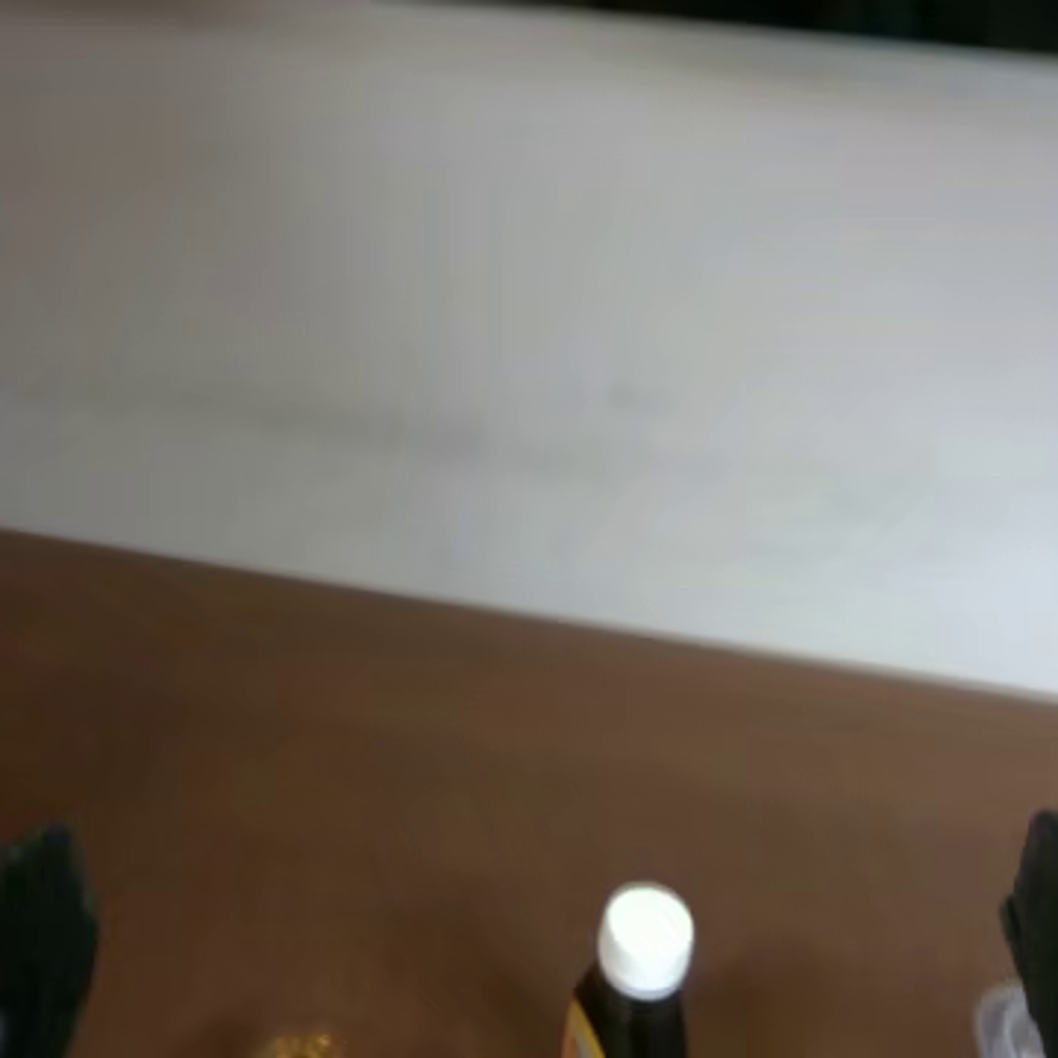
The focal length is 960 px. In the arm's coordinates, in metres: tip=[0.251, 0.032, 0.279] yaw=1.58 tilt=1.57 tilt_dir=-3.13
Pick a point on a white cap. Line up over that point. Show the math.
White cap: pixel (648, 936)
Where the gripper would land: below the picture
Offset right in the picture ~ 0.046 m
Offset up in the picture ~ 0.154 m
Picture right, in the arm's axes = (cos(yaw), sin(yaw)) = (cos(1.58), sin(1.58)) = (-0.009, 1.000)
Picture up, in the arm's axes = (-sin(yaw), cos(yaw)) = (-1.000, -0.009)
Move = offset right * picture right + offset up * picture up = 0.046 * (-0.009, 1.000) + 0.154 * (-1.000, -0.009) = (-0.154, 0.045) m
Goal = tip + move = (0.251, 0.032) + (-0.154, 0.045) = (0.097, 0.077) m
Distance to move = sqrt((-0.154)**2 + 0.045**2) = 0.160 m
Lined up already (within 0.02 m)? 0.160 >= 0.02, so no
